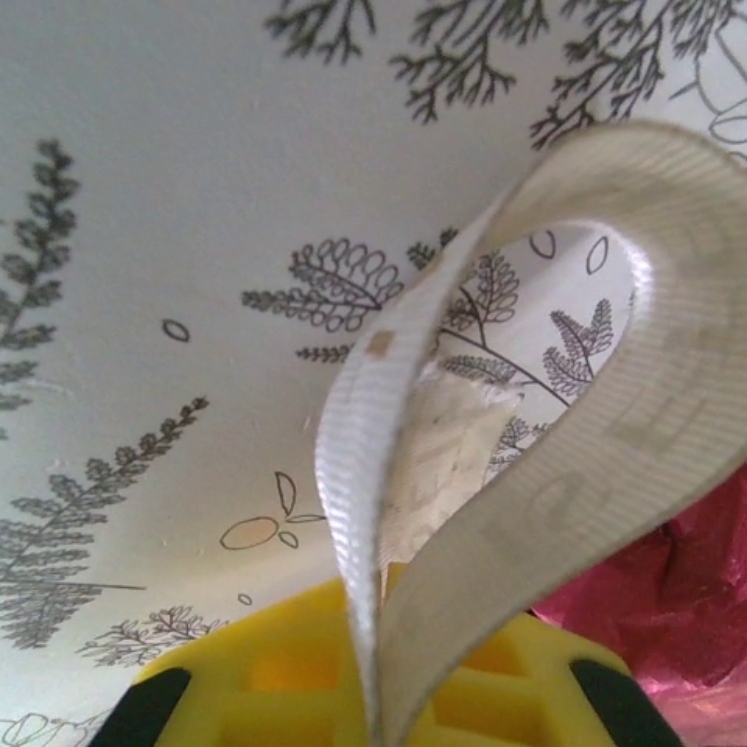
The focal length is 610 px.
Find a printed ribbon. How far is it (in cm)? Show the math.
Position in the image: (696, 385)
Opposite edges: (414, 286), (633, 537)
Span in pixels = sqrt((633 - 414)^2 + (537 - 286)^2) = 333 px
Actual span: about 3.4 cm
Distance = focal length * actual span / span in pixels = 610 * 3.4 / 333 = 6.2 cm
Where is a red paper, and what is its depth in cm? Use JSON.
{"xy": [730, 607], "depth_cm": 10.6}
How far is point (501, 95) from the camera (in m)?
0.050
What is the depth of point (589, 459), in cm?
6.9
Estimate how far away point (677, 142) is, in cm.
6.2
